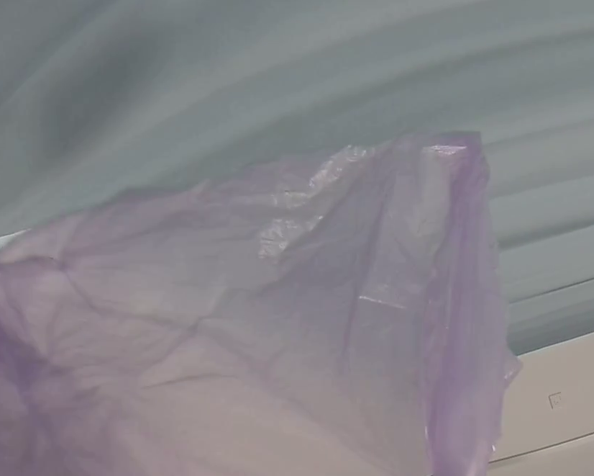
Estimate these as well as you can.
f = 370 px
<question>What depth does the camera see point (214, 17) at? In inches, please. Answer in JSON.</question>
<answer>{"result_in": 13.3}</answer>
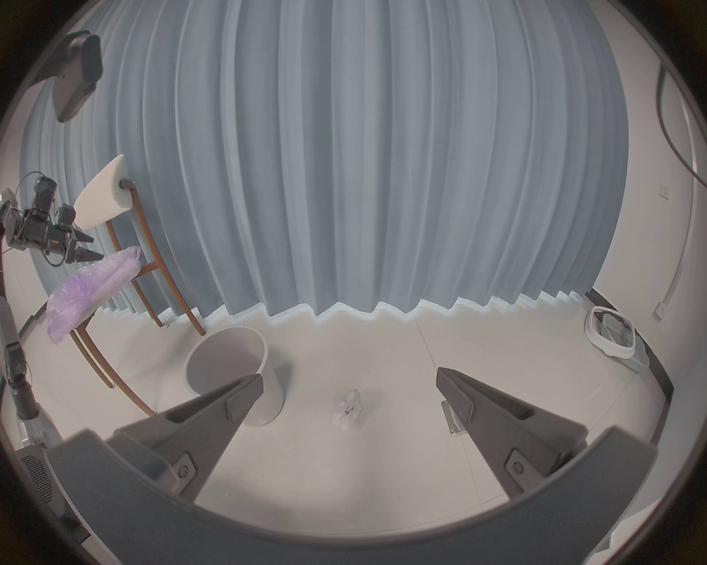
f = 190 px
<question>What depth does the camera see point (341, 410) at? In inches, please. Answer in JSON.</question>
<answer>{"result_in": 17.9}</answer>
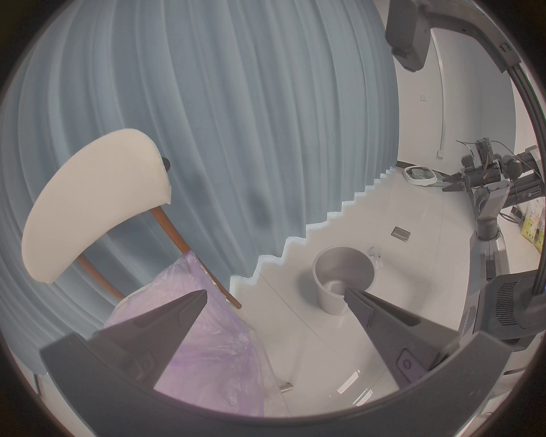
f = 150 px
<question>What depth does the camera see point (202, 156) at? In inches, please. Answer in JSON.</question>
<answer>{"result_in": 16.3}</answer>
